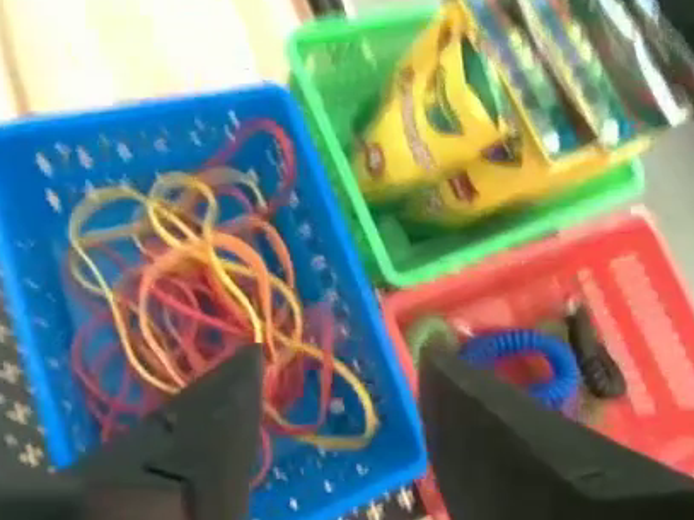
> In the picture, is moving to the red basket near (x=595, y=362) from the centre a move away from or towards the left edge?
away from
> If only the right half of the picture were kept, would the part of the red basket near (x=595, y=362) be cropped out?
no
